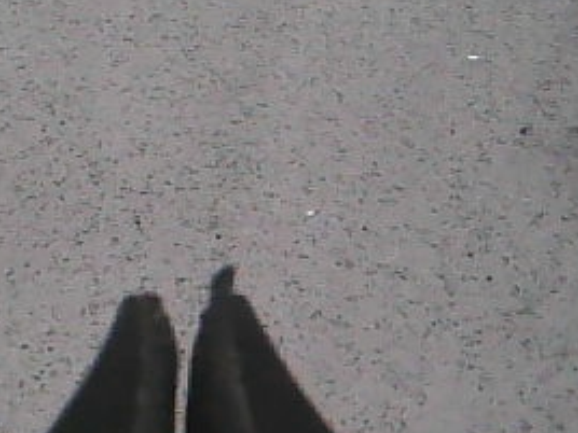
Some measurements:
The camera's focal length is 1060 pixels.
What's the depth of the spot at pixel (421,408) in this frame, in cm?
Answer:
Close to 35.0 cm.
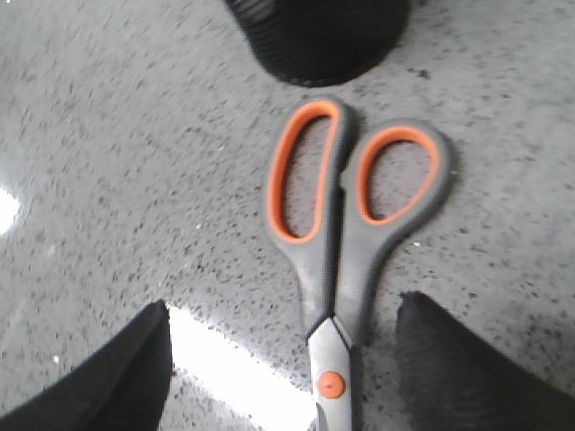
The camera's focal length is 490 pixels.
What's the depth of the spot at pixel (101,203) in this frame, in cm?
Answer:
Close to 24.7 cm.
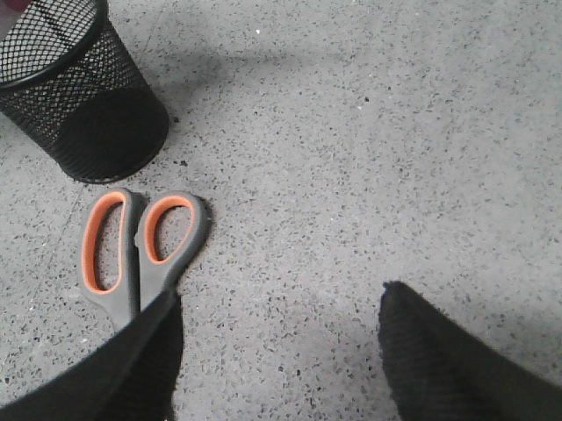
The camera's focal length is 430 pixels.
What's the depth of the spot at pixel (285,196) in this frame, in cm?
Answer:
Close to 26.2 cm.
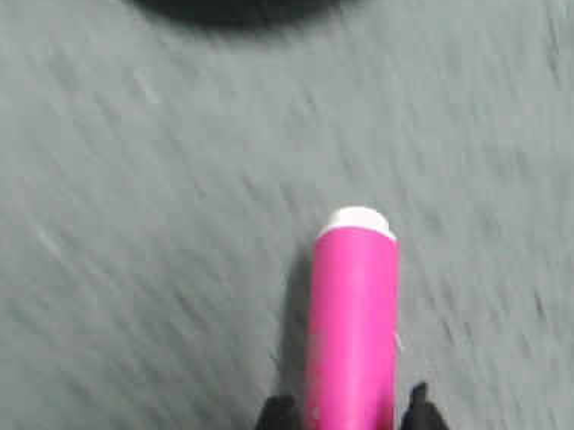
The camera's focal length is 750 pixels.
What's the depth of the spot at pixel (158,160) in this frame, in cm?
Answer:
Close to 18.2 cm.
